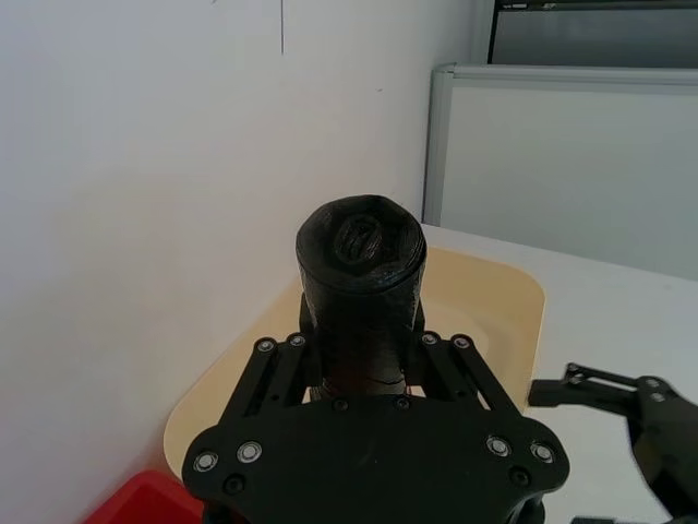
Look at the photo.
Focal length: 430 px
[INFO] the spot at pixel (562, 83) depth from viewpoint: 68.3 cm
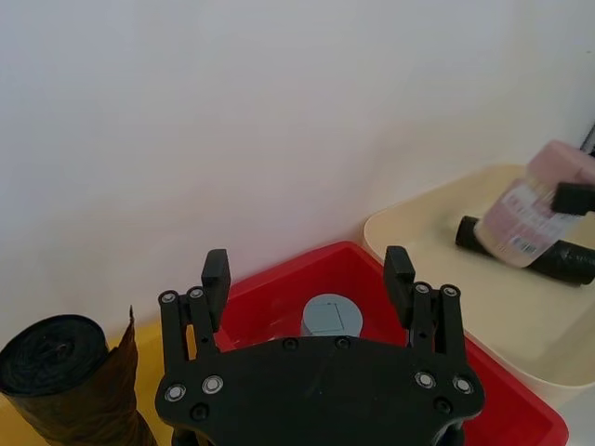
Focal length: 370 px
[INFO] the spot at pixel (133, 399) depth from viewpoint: 20.6 cm
